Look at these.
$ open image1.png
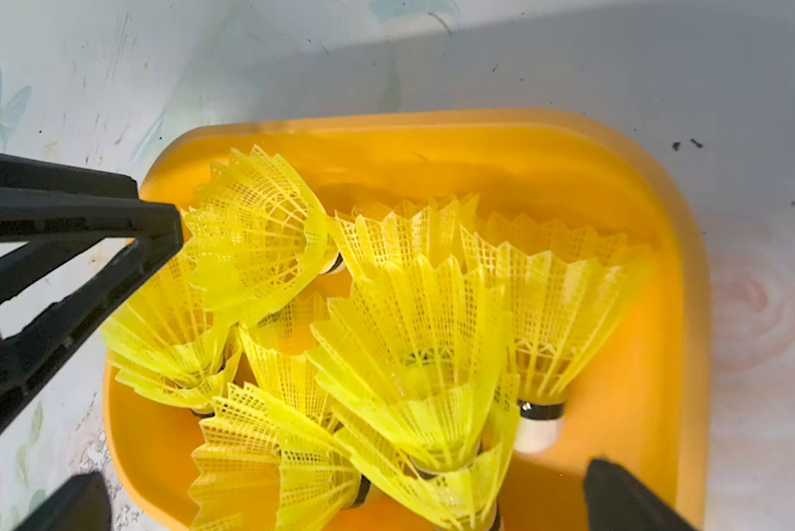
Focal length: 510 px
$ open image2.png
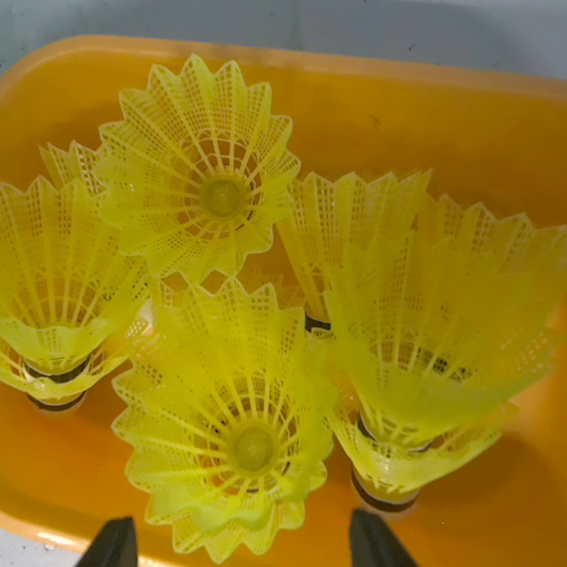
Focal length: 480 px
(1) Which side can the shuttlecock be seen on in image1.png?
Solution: left
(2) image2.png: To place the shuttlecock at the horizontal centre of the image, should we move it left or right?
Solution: right
